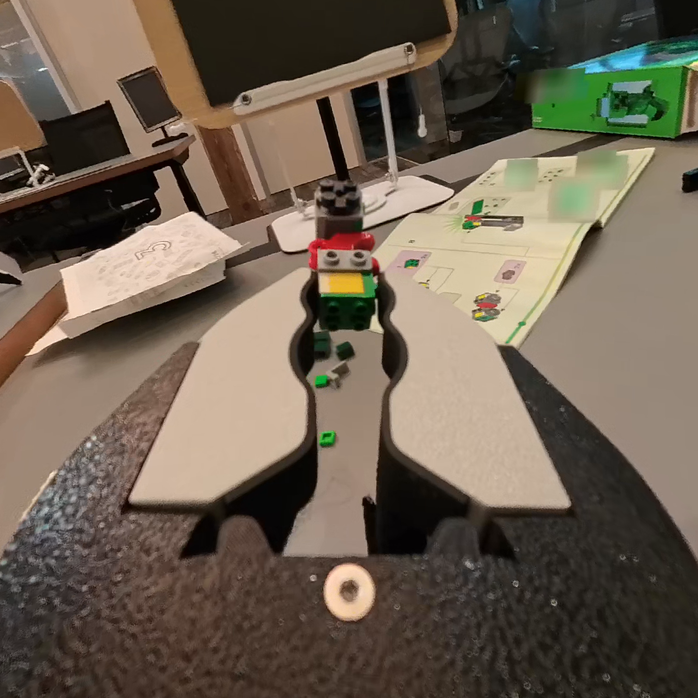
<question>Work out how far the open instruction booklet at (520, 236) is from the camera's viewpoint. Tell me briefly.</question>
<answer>Roughly 33.5 centimetres from the viewpoint.</answer>
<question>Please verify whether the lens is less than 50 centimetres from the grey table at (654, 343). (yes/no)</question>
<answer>Yes</answer>
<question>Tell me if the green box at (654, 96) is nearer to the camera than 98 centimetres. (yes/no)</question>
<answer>Yes</answer>
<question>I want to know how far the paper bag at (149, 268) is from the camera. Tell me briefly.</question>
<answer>Maybe 42.4 centimetres.</answer>
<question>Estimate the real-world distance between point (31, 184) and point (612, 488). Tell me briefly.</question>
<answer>~212.9 centimetres</answer>
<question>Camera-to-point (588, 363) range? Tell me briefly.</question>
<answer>Roughly 22.9 centimetres from the viewpoint.</answer>
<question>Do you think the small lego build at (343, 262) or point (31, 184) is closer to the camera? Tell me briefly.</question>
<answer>It's the small lego build at (343, 262).</answer>
